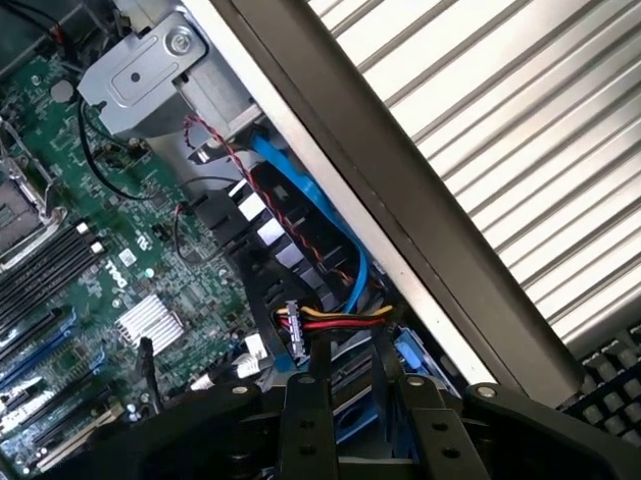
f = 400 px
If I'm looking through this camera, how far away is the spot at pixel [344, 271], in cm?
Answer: 25.8 cm
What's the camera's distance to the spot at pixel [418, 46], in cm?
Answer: 35.5 cm
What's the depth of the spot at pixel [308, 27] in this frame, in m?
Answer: 0.188 m
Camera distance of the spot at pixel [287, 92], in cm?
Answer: 18.8 cm
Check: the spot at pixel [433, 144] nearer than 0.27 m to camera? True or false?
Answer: false
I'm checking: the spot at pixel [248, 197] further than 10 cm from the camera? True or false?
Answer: true
